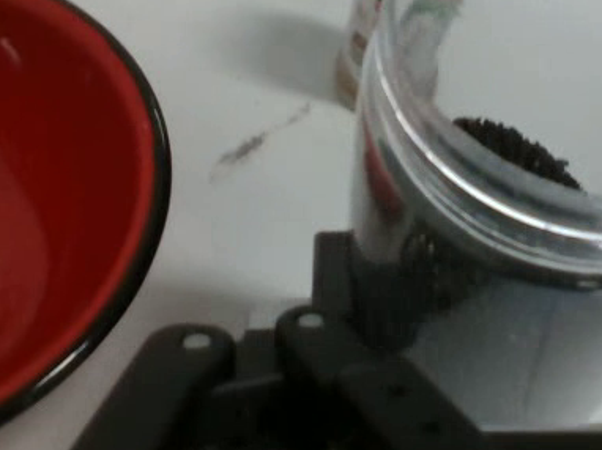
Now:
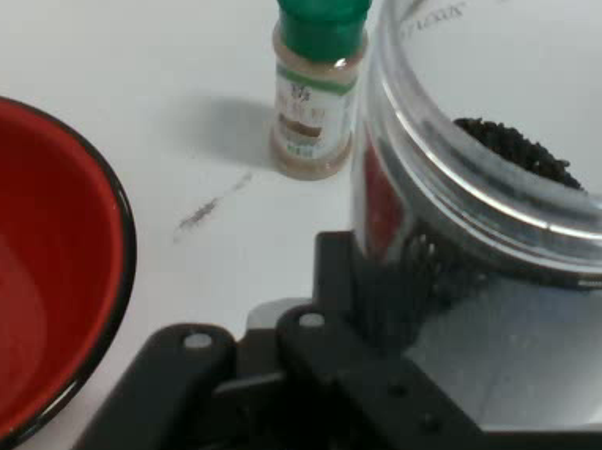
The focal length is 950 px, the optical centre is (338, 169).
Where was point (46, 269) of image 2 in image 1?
[53, 199]
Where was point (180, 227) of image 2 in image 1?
[220, 162]
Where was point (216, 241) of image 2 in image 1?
[263, 183]
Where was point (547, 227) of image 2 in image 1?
moved
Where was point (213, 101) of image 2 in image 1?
[267, 16]
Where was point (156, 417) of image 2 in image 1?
on the gripper
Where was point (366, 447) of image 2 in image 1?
on the gripper
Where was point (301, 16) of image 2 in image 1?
out of view
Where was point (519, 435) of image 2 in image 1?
on the gripper
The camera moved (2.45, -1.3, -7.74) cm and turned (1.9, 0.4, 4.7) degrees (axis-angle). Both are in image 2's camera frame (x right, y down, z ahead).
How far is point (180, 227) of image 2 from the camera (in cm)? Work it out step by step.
Same point in image 1: (220, 162)
Lens distortion: small
Without the rotation = (220, 162) rotated by (-1.9, -0.4, -4.7) degrees = (214, 203)
Parallax in x = 214 − 180 = 34 px
Pixels from centre = 214 − 338 = -124 px
Depth = (focal length × move right − pixels from centre × move ahead) / parallax = (950 × 2.45 − (-124) × (-7.74)) / 34 = (2327.5 − 959.76) / 34 = 1367.74 / 34 = 40.2 cm
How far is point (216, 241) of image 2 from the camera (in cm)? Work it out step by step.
Same point in image 1: (263, 183)
Lens distortion: small
Without the rotation = (263, 183) rotated by (-1.9, -0.4, -4.7) degrees = (259, 221)
Parallax in x = 259 − 216 = 43 px
Pixels from centre = 259 − 338 = -79 px
Depth = (focal length × move right − pixels from centre × move ahead) / parallax = (950 × 2.45 − (-79) × (-7.74)) / 43 = (2327.5 − 611.46) / 43 = 1716.04 / 43 = 39.9 cm
